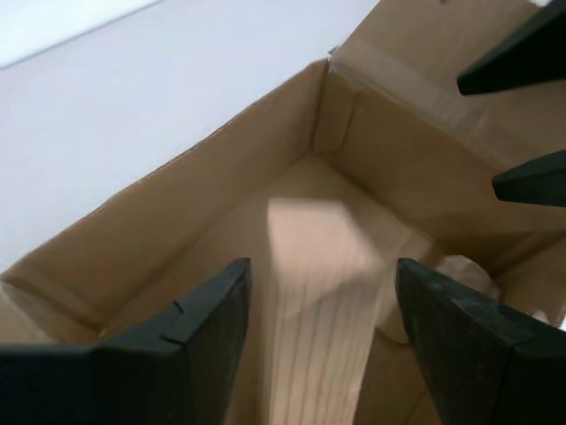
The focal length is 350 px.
the point at x=404, y=353 distance to camera = 244 mm.
the point at x=23, y=104 ↔ the point at x=404, y=353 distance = 415 mm.
Euclidean distance the point at x=272, y=79 to the point at x=466, y=122 = 241 mm.
nearest to cam (the point at x=23, y=104|the point at x=466, y=122) = The point at x=466, y=122.
the point at x=439, y=220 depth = 273 mm.
the point at x=272, y=79 distance to camera = 393 mm.
depth at the point at x=107, y=191 = 302 mm.
the point at x=158, y=62 depth value = 393 mm.
